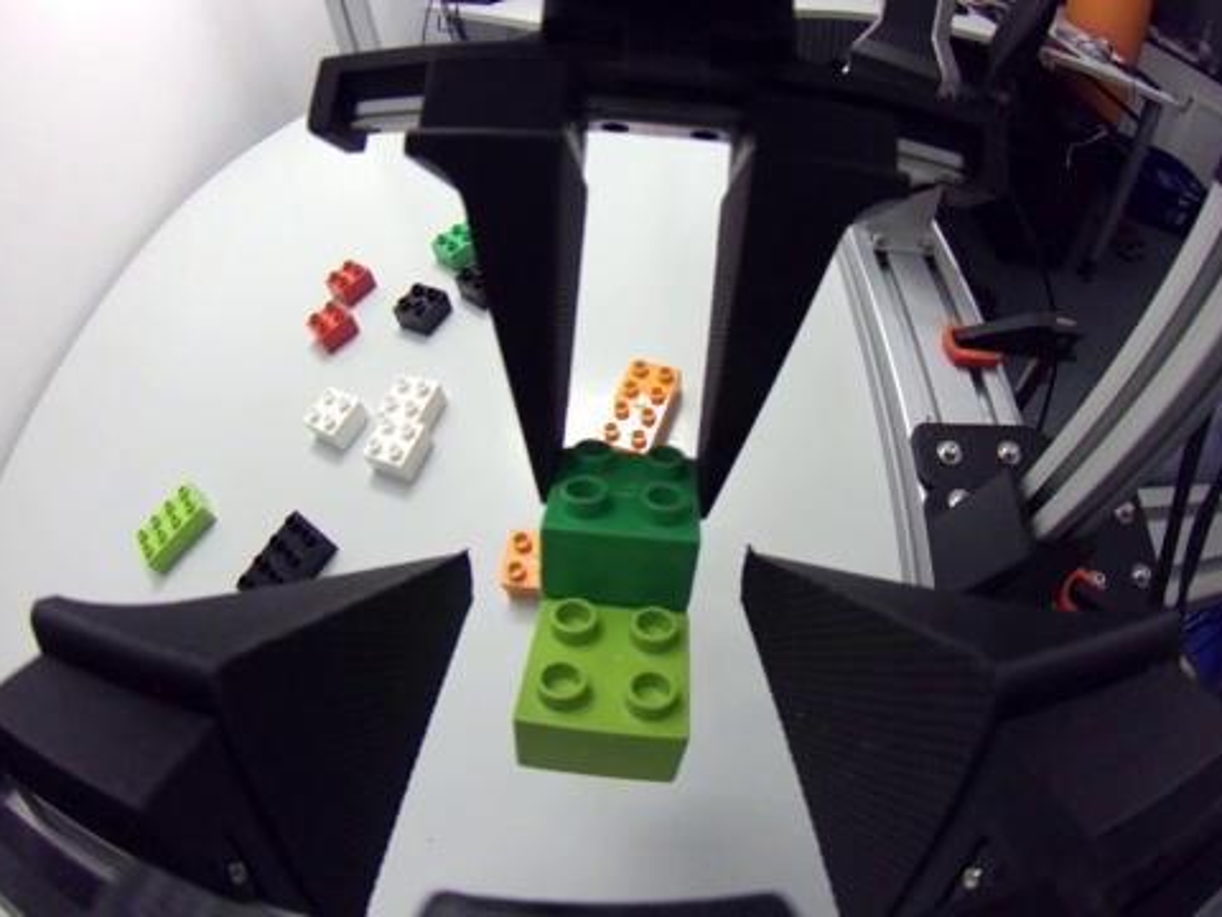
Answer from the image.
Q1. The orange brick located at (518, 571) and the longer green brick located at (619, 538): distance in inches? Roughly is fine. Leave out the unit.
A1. 7

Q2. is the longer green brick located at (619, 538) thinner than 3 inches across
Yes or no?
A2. yes

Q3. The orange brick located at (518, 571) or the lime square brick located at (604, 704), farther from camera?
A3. orange brick

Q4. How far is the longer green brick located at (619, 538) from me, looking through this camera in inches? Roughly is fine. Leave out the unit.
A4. 4

